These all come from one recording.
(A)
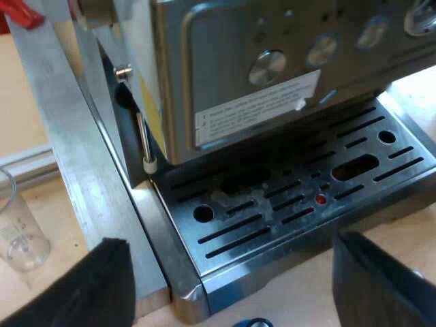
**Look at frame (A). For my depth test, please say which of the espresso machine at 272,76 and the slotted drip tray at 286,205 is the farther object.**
The slotted drip tray

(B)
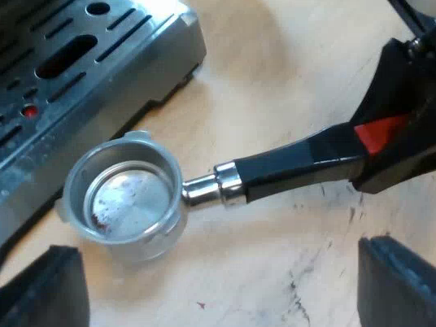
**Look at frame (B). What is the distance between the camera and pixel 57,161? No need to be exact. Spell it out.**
Twelve inches

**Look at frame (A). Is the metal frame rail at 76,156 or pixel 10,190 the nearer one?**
Pixel 10,190

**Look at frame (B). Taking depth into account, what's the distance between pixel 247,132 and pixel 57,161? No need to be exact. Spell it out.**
Six inches

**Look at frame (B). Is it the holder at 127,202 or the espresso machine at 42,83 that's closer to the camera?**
The holder

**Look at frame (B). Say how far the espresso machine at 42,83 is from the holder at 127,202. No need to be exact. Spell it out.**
Five inches

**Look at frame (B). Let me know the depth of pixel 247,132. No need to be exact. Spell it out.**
Sixteen inches

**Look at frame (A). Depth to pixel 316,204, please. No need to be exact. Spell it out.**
Sixteen inches

